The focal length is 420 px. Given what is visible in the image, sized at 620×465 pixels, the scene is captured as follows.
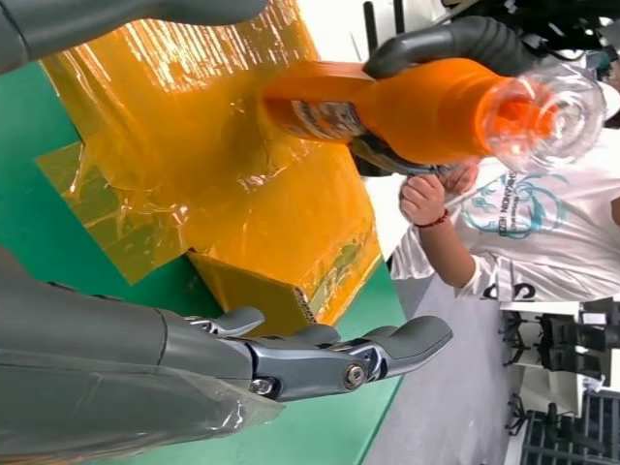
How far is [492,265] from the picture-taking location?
0.998 m

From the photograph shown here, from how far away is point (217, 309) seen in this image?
39.6 centimetres

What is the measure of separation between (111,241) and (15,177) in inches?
2.90

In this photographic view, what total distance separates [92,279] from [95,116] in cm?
11.9

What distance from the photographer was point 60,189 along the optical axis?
285 mm

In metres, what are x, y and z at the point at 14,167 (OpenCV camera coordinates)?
(-0.185, -0.041, 0.264)

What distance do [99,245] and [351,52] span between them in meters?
0.530

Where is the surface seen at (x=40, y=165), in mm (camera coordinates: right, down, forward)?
(-176, -44, 276)

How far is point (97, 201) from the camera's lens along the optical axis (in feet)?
1.000

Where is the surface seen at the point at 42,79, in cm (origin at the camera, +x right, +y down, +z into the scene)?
(-17.8, -10.1, 28.1)

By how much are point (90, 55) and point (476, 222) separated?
3.142 ft

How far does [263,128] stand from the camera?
0.463 metres

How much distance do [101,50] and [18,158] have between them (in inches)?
4.14

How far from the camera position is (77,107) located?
29.8 cm

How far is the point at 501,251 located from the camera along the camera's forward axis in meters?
1.017

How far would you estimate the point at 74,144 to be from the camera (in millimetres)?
294

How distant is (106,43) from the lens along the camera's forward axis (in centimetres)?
31.9
